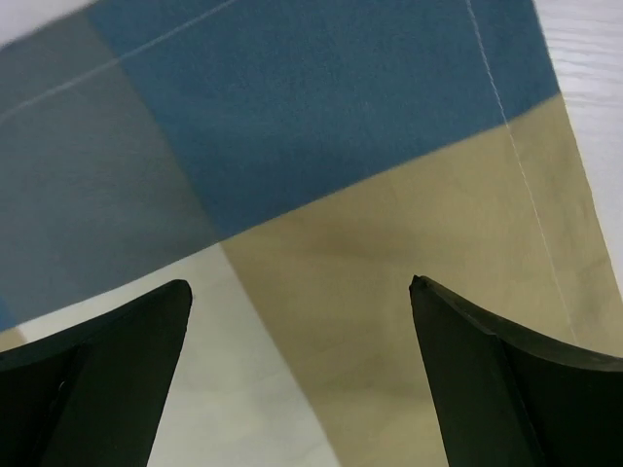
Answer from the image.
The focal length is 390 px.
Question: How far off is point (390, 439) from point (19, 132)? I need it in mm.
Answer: around 240 millimetres

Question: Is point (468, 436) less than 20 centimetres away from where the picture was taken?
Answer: yes

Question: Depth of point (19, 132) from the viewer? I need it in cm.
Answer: around 18.3 centimetres

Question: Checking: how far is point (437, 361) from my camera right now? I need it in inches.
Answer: around 4.6 inches

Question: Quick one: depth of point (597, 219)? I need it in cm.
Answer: around 15.9 centimetres

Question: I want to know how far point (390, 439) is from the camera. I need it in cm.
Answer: around 19.9 centimetres

